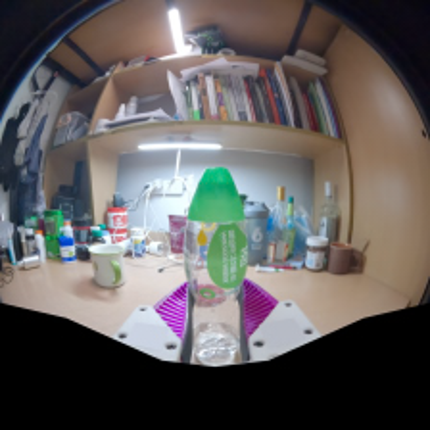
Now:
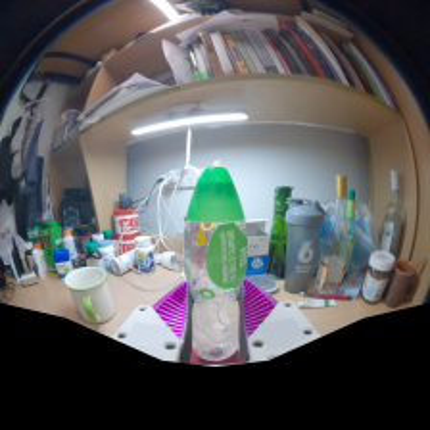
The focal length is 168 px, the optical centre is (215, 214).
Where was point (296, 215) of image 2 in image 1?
[249, 211]
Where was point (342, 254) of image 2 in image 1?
[285, 239]
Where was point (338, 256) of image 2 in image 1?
[282, 240]
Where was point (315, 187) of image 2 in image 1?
[266, 197]
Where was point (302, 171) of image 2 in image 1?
[256, 185]
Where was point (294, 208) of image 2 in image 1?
[248, 207]
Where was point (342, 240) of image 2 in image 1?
[285, 230]
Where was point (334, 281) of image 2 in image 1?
[281, 257]
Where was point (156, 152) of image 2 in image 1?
[143, 163]
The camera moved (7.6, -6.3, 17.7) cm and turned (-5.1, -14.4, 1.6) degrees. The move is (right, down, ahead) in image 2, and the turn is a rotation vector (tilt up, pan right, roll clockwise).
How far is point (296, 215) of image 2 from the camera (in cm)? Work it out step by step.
In image 1: (249, 211)
Lens distortion: too large to triangulate
Depth by eye ≈ 31.5 cm
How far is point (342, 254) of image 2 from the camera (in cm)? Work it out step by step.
In image 1: (285, 239)
Lens distortion: too large to triangulate
Depth by eye ≈ 28.1 cm
